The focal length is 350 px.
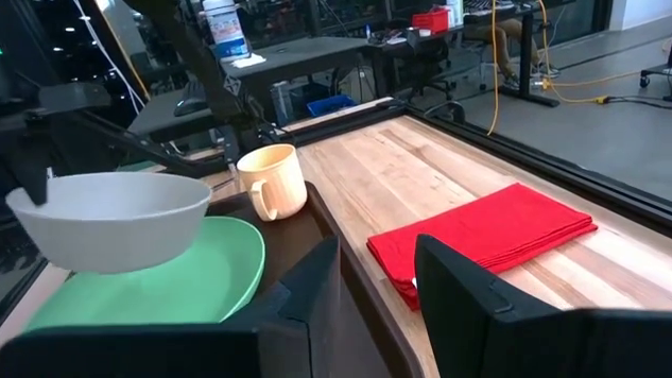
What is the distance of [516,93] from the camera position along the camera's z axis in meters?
3.210

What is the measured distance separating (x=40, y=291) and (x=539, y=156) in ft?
2.397

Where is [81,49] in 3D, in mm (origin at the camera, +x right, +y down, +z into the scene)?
(-2413, -1322, 3283)

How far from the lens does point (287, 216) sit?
1.655ft

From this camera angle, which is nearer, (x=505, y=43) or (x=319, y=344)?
(x=319, y=344)

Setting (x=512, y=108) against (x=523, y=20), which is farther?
(x=512, y=108)

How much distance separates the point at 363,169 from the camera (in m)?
0.607

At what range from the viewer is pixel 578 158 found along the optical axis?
2075mm

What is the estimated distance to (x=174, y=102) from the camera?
49.35 inches

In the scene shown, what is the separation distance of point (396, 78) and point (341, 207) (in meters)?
3.315

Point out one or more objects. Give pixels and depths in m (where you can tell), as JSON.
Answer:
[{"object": "plate", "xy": [156, 279], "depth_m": 0.444}, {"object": "bowl", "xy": [114, 215]}]

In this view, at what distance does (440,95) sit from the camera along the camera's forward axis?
139.83 inches

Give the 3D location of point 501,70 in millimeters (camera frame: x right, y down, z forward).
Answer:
(1633, -1167, 3346)

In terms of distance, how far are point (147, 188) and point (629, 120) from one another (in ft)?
9.966

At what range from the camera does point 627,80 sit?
115.83 inches

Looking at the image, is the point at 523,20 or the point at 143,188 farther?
the point at 523,20

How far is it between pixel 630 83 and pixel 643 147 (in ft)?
4.158

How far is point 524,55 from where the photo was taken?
2871mm
